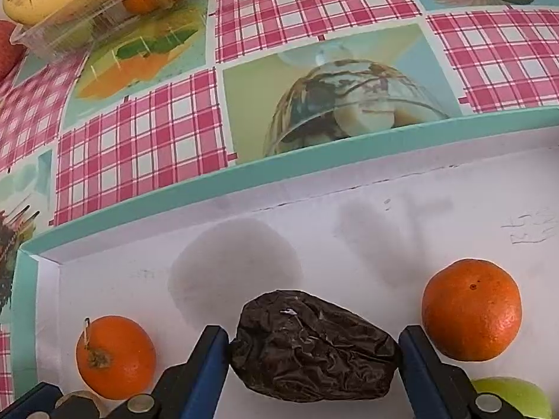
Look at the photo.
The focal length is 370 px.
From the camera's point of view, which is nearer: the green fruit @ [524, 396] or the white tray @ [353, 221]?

green fruit

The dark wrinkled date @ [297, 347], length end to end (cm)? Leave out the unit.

5.1

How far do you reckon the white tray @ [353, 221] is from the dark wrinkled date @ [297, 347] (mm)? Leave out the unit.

64

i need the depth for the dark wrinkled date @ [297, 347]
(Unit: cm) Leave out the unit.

10.4

